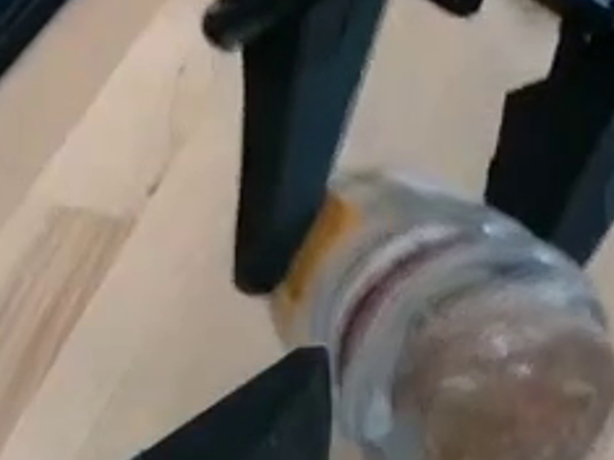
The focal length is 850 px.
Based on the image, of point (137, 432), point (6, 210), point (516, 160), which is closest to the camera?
point (516, 160)

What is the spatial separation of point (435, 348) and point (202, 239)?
22.6 centimetres

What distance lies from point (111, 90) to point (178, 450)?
1.120ft

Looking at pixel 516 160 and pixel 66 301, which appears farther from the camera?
pixel 66 301

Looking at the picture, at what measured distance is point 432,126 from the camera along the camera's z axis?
1.223 feet

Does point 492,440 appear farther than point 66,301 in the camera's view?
No

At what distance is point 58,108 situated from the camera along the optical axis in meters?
0.39

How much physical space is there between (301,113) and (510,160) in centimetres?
6.3

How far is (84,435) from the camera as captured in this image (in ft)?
0.94

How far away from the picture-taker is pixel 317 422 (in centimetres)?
9.6

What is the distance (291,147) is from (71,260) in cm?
21.3

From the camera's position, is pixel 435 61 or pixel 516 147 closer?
pixel 516 147

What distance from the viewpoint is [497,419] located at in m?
0.12

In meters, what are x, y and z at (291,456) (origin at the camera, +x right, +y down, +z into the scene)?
(-0.001, 0.023, 0.086)

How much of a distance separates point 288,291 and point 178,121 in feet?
0.82

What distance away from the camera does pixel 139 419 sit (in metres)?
0.29

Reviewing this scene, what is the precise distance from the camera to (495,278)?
0.12m

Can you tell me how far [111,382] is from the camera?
0.978ft

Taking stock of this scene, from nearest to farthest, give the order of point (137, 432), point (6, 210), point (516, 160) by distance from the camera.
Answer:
point (516, 160)
point (137, 432)
point (6, 210)

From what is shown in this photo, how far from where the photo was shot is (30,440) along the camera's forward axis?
11.26 inches

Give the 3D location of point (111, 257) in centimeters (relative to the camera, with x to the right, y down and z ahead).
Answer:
(-7.3, 1.1, 33.4)

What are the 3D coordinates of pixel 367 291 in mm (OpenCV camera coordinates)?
(9, 9, 128)

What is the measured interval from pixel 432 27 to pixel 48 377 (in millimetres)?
244
